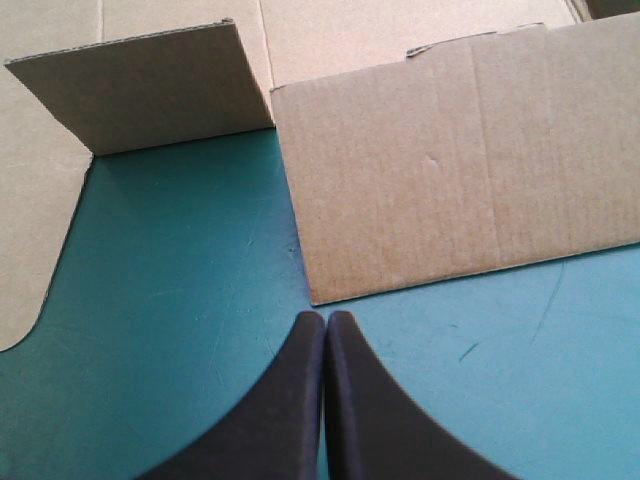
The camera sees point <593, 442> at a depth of twenty centimetres.
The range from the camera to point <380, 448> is seven centimetres.
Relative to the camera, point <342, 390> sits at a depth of eight centimetres.
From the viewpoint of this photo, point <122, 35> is thirty centimetres away.
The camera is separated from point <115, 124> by twenty-four centimetres.
